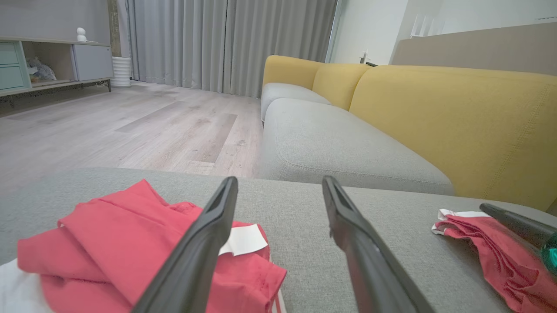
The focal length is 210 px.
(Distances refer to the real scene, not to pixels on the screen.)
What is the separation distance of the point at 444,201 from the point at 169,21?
12.406 feet

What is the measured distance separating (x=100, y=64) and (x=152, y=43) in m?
1.238

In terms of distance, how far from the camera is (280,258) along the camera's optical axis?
214 mm

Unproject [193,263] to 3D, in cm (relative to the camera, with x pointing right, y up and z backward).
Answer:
(-2.6, -2.9, -6.4)

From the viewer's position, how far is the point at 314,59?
3.292 metres

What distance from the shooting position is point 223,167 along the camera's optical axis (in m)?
1.158

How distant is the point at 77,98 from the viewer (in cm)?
190.8

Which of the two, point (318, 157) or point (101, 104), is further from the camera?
point (101, 104)

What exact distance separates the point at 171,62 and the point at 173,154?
263.7cm

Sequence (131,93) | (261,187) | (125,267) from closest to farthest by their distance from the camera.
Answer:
(125,267) < (261,187) < (131,93)

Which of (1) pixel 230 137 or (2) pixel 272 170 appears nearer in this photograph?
(2) pixel 272 170

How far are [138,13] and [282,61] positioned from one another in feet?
7.193

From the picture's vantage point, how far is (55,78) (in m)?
1.746

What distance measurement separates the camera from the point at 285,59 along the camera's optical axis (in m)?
2.569

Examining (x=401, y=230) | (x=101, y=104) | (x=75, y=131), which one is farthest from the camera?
(x=101, y=104)

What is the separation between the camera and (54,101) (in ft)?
5.649

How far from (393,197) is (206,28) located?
139.70 inches

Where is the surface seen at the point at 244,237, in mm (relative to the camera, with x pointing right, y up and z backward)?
(-30, -63, -186)

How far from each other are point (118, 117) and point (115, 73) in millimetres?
1277

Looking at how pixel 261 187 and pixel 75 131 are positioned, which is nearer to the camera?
pixel 261 187

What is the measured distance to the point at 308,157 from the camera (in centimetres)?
57.8

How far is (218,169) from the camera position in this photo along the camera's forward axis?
44.56 inches

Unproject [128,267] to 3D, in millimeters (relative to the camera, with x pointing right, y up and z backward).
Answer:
(-105, -71, -144)
